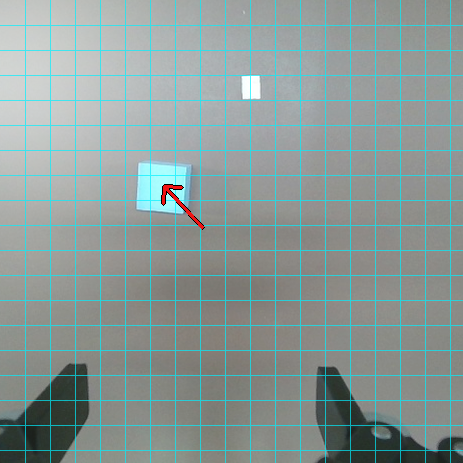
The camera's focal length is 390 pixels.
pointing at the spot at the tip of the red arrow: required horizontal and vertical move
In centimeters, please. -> left: 7; up: 8
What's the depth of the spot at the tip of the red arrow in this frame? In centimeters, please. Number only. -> 48
